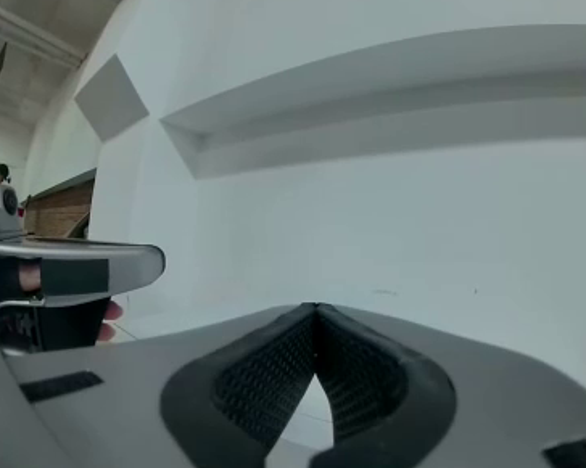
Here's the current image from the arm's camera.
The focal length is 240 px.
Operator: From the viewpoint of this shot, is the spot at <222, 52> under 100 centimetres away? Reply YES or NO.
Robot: YES
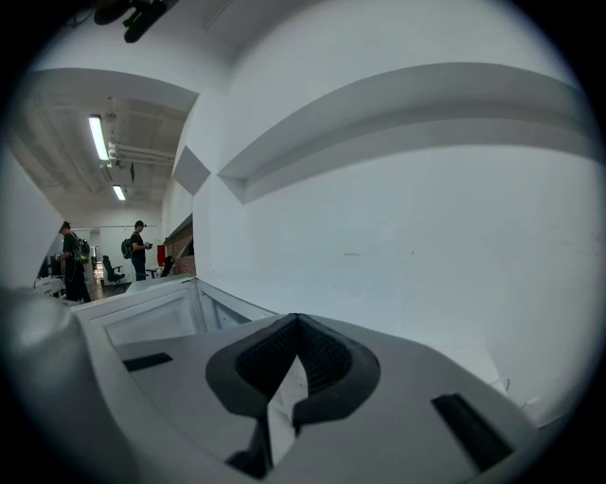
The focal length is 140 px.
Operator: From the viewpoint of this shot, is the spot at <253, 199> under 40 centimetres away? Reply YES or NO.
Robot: NO
